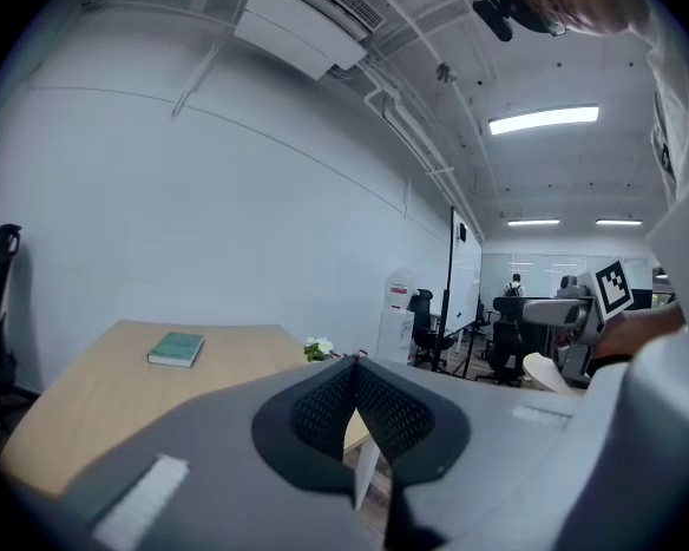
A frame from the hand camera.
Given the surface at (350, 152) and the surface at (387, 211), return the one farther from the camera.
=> The surface at (387, 211)
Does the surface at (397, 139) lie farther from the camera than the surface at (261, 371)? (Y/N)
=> Y
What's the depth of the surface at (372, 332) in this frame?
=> 1.95 meters
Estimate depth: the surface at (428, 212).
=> 2.78 meters
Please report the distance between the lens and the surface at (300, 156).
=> 1.26 meters
